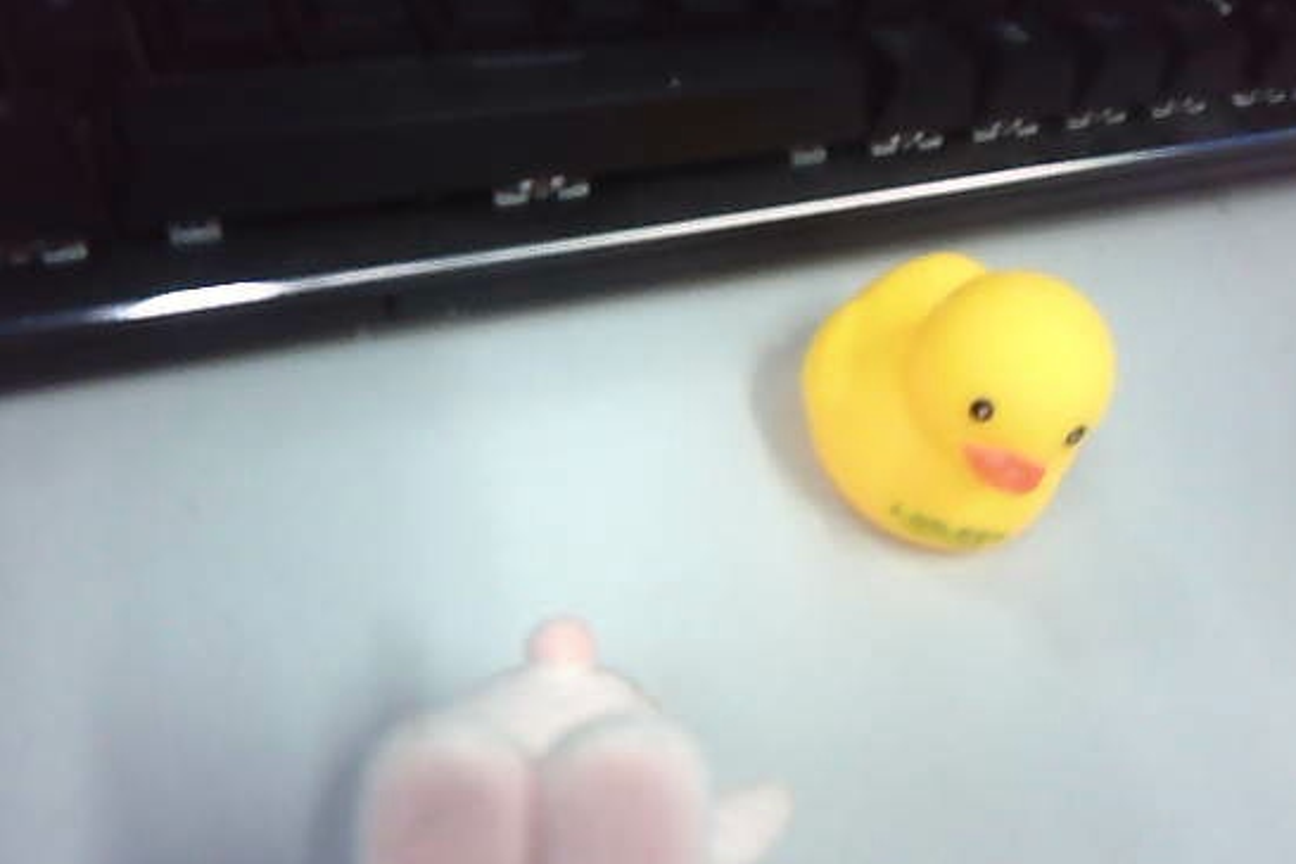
1. In a frame centered on the duck with image x pointing right, is the x coordinate of the figurine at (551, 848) negative or positive?
negative
2. For a time-of-flight sensor at the lens, would the duck or the figurine return its echo later? Answer the figurine or the duck.
the duck
3. If a vertical line swept across the image from right to left, which would it hit last: the figurine or the duck?
the figurine
